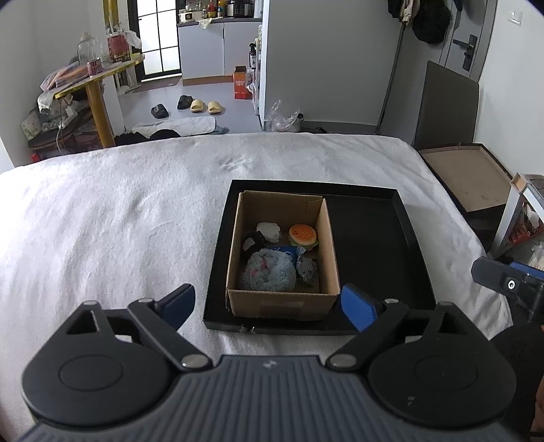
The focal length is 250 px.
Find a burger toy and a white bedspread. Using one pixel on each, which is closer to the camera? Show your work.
Burger toy: at (303, 235), depth ≈ 42.6 cm
White bedspread: at (118, 226), depth ≈ 48.2 cm
Depths: 42.6 < 48.2
Closer: burger toy
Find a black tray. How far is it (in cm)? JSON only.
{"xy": [378, 254], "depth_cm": 45.1}
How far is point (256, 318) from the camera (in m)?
0.35
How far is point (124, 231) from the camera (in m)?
0.47
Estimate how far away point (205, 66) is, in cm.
214.1
